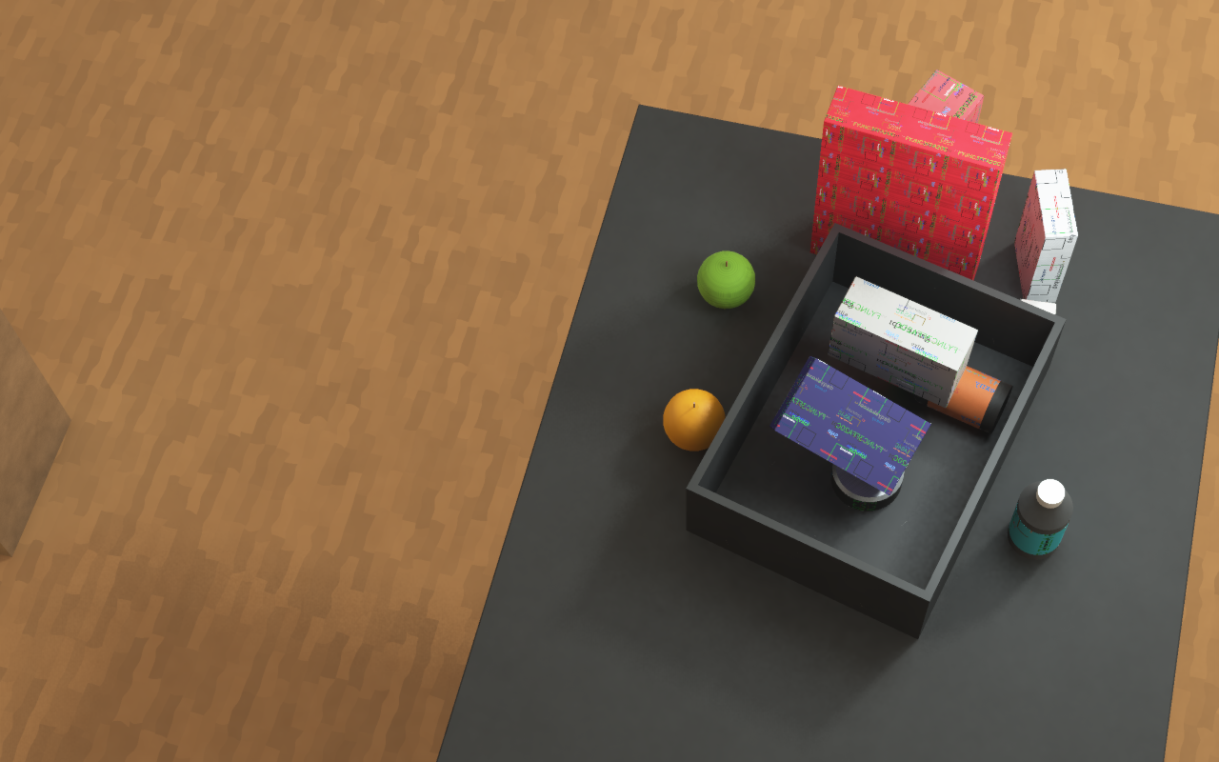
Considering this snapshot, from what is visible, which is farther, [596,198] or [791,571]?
[596,198]

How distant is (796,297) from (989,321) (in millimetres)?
244

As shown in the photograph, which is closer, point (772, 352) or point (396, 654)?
point (772, 352)

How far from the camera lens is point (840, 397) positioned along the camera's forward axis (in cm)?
218.6

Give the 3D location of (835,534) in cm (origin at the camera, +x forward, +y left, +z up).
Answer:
(226.5, -26.8, -18.2)

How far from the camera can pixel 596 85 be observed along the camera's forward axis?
355.1cm

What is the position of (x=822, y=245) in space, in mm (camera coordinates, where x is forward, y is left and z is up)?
(2317, -258, 165)

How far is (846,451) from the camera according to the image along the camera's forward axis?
2.19 m

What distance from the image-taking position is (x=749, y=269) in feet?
7.81

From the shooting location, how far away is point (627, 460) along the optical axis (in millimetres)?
2324

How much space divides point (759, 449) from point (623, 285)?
289 mm

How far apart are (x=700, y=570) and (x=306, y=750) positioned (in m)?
0.99

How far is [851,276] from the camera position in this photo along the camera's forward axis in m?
2.40

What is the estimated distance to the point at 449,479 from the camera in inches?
125.30

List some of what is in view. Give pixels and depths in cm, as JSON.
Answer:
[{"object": "box", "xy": [849, 425], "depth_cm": 218.8}]

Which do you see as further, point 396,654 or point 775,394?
point 396,654

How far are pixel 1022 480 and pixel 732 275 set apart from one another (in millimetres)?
430

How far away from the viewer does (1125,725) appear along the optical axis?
214.7 centimetres
